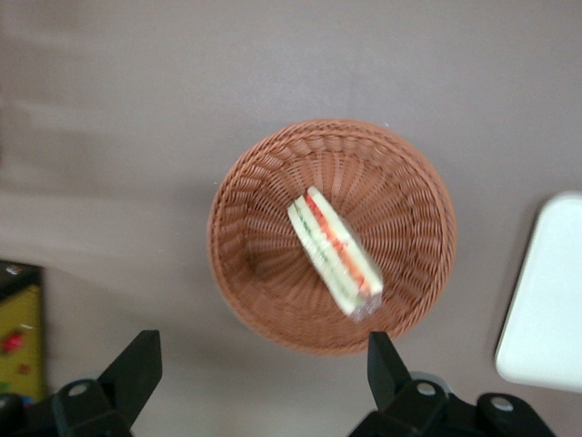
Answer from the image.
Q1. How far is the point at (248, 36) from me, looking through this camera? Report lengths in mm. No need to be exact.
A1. 415 mm

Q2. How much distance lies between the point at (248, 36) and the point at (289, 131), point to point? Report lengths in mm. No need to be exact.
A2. 132 mm

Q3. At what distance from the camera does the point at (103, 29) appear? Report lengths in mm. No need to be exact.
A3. 421 mm

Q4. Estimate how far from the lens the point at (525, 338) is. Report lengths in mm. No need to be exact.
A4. 489 mm

